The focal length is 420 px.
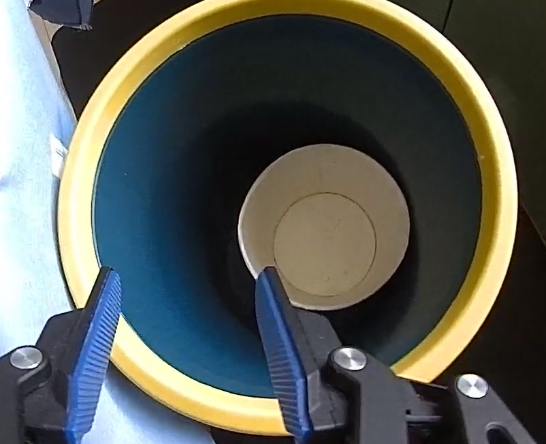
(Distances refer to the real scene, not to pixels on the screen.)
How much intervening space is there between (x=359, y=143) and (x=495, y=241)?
166 millimetres

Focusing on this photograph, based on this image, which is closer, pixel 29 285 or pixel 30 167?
pixel 29 285

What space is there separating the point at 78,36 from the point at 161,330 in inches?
43.63

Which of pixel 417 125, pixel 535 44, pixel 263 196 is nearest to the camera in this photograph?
pixel 417 125

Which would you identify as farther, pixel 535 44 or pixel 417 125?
pixel 535 44

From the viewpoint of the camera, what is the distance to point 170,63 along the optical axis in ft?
0.74

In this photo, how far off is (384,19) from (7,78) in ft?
0.69

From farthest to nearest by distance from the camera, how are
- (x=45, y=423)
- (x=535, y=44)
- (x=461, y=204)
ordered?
(x=535, y=44) > (x=461, y=204) > (x=45, y=423)

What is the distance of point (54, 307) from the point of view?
0.17 meters

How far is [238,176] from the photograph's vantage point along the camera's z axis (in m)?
0.33

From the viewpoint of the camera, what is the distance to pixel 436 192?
9.70 inches

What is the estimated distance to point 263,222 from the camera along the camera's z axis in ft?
1.11

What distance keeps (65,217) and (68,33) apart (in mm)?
1104

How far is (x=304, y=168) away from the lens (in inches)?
13.19

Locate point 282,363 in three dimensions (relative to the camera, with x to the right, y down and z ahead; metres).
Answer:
(0.003, 0.032, 0.092)

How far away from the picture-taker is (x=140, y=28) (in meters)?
0.99

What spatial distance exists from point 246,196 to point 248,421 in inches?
8.02

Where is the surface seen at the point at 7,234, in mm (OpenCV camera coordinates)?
(-119, 8, 162)

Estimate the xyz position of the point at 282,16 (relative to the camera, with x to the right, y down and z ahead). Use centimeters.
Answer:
(0.9, -11.6, 22.0)

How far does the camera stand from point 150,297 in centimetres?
23.7

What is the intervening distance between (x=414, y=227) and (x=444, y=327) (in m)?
0.14

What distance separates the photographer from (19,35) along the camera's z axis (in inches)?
8.05
